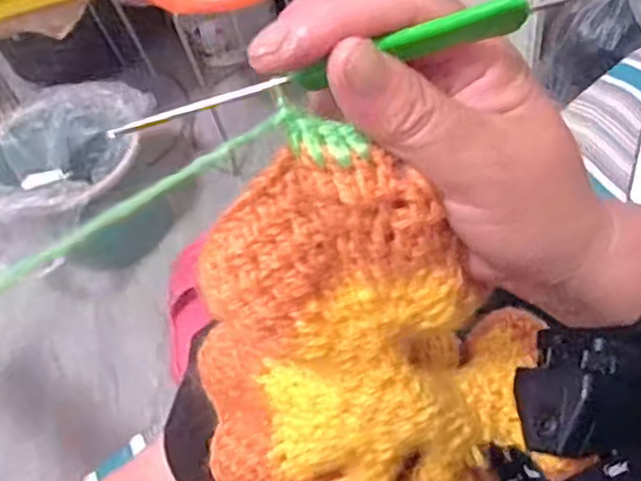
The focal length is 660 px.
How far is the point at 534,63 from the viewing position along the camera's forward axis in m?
1.076

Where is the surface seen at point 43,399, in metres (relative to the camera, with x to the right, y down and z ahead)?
(-0.430, 0.245, 1.298)

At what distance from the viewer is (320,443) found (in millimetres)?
281

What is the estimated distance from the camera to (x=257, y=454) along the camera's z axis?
0.996 feet

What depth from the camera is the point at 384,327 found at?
235mm

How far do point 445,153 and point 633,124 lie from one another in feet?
2.072

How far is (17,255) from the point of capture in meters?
1.189

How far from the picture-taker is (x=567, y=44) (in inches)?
39.01

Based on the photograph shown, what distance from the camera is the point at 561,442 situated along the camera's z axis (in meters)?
0.239

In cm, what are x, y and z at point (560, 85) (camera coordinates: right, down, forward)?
(39.4, -25.3, 101.1)

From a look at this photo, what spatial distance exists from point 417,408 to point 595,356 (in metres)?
0.072

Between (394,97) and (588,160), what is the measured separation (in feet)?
1.991

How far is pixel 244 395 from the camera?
297mm

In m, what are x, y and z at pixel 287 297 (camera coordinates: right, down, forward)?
(-0.008, 0.016, 0.220)

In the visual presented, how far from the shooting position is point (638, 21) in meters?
0.906
